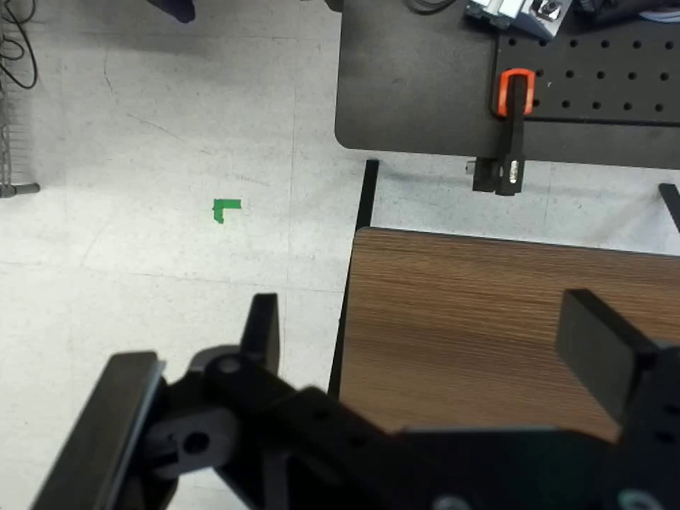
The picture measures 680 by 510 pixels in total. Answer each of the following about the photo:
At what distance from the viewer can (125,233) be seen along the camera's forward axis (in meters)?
1.425

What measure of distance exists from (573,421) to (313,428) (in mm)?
587

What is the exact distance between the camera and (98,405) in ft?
0.326

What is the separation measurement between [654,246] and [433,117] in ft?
3.075

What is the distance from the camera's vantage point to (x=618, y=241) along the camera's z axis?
1.196m

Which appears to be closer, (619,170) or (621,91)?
(621,91)

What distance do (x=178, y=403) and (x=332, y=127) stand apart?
1.231m

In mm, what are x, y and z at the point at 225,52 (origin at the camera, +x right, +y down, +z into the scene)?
(-288, -509, 1305)

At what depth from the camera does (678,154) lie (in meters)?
0.472

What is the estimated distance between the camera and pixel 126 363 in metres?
0.114

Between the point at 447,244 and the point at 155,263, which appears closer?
the point at 447,244

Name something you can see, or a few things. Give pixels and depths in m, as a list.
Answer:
- clamp (513,127): 0.445 m

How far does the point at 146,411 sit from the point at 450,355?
21.01 inches

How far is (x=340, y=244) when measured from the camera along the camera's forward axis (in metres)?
1.338

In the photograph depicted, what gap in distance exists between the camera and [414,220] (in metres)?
1.261

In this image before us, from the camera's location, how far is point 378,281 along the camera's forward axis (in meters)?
0.600

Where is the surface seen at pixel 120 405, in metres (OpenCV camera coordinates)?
(-0.042, 0.029, 0.099)

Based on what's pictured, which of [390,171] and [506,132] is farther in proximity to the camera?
[390,171]
